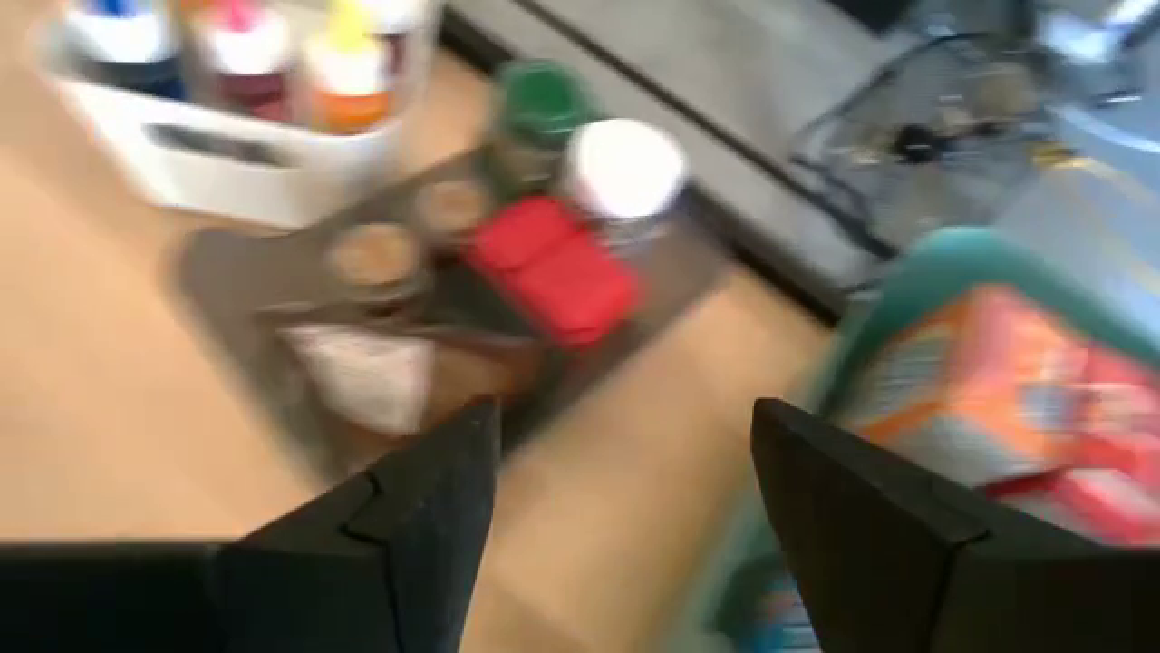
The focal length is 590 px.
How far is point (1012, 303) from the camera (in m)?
0.241
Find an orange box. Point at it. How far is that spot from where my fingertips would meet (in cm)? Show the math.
Where the fingertips would meet: pixel (634, 423), depth ~ 10.9 cm
Orange box: pixel (965, 396), depth ~ 21.9 cm
Forward = object depth - fingertip depth = 21.9 - 10.9 = 11.0 cm
Right of the fingertips ~ 13.5 cm
Down from the fingertips ~ 0.9 cm
Distance = sqrt(forward**2 + right**2 + down**2) = sqrt(11.0**2 + 13.5**2 + 0.9**2) = 17.4 cm
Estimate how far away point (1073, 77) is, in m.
2.437
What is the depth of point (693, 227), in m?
0.278
